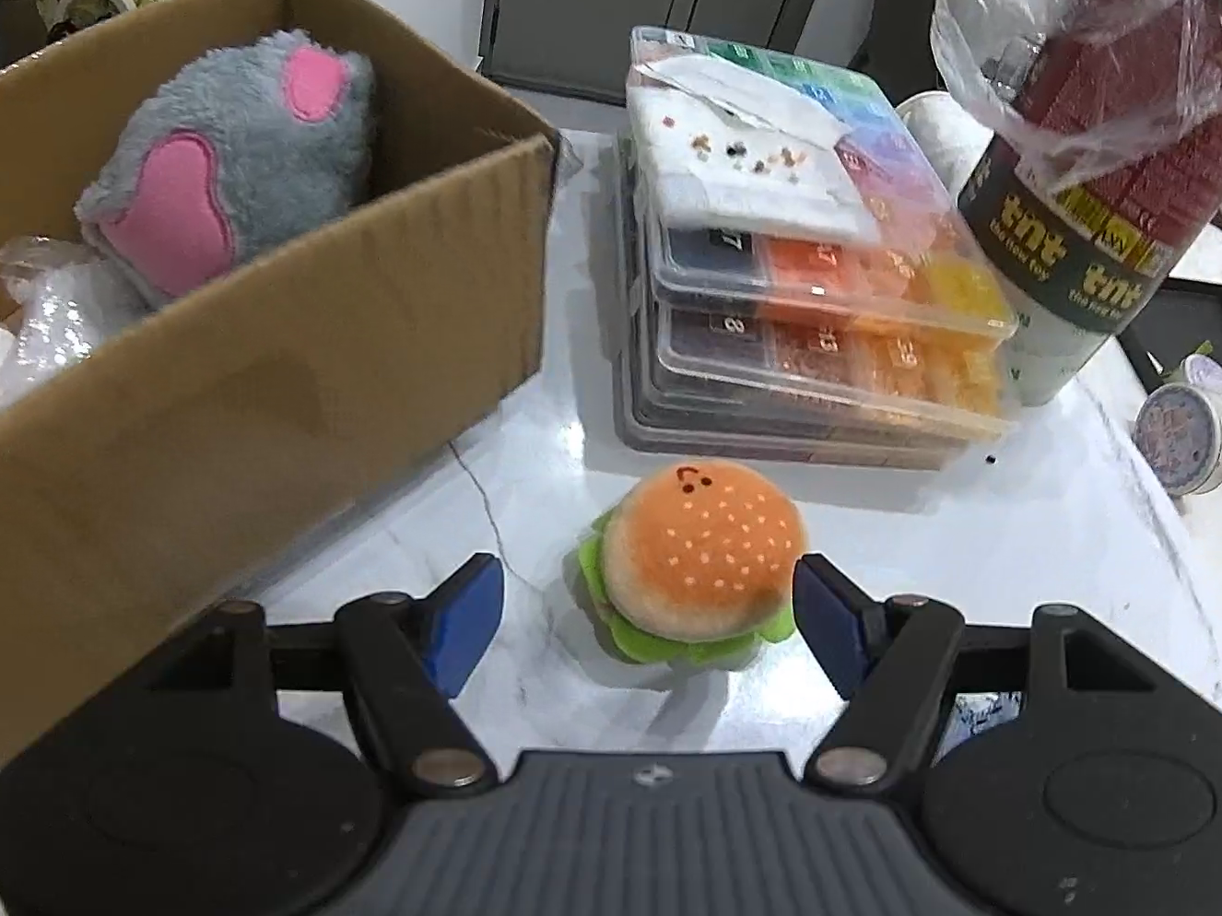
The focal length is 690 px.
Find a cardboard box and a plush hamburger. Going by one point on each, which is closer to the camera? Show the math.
Cardboard box: at (281, 393), depth ≈ 11.8 cm
Plush hamburger: at (686, 568), depth ≈ 16.1 cm
Depths: 11.8 < 16.1
Answer: cardboard box
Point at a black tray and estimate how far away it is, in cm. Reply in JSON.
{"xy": [1188, 314], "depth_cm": 86.3}
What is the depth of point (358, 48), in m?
0.17
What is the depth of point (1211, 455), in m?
0.57
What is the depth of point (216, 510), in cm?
12.0
